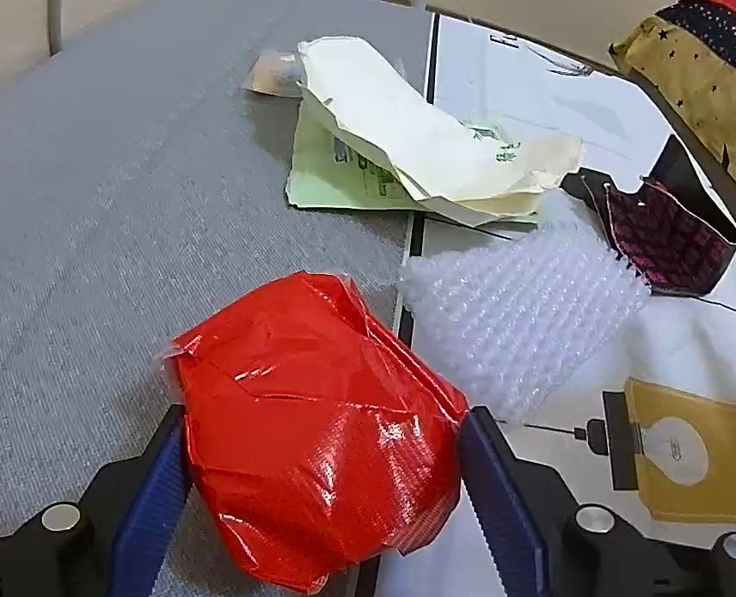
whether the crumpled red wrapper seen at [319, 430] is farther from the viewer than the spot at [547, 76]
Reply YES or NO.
NO.
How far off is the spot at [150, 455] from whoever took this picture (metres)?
0.092
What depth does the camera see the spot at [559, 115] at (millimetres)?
353
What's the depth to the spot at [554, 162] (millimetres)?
234
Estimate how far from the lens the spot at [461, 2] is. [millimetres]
1311
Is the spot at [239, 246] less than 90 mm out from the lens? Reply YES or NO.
NO.
